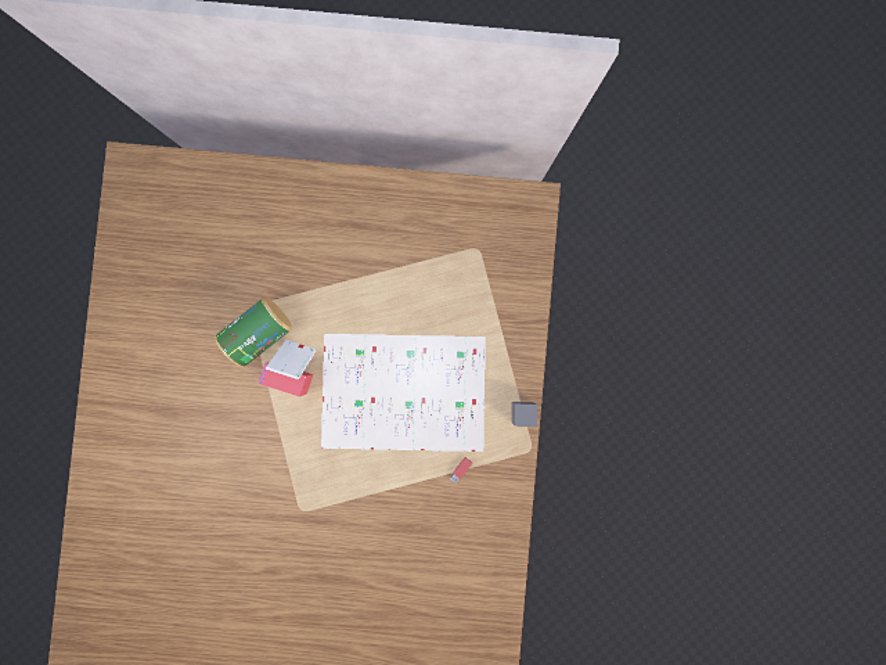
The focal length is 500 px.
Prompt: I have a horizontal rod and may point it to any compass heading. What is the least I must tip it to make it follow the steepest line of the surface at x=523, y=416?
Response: 0 degrees.

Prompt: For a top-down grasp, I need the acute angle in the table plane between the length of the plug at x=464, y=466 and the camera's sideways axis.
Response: 53 degrees.

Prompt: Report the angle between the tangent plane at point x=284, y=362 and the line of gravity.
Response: 41 degrees.

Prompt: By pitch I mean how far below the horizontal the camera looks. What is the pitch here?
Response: 88 degrees.

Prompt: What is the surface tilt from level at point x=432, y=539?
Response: 0 degrees.

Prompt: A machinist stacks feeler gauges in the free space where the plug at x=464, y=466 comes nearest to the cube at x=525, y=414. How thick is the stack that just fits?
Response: 4.0 inches.

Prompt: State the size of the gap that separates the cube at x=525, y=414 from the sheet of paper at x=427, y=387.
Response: 2.0 inches.

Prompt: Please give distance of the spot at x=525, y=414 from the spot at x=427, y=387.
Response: 7.2 inches.

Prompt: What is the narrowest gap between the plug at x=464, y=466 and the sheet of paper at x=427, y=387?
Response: 0.4 inches.

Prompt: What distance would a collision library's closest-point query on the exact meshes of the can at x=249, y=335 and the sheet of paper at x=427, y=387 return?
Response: 2.3 inches.

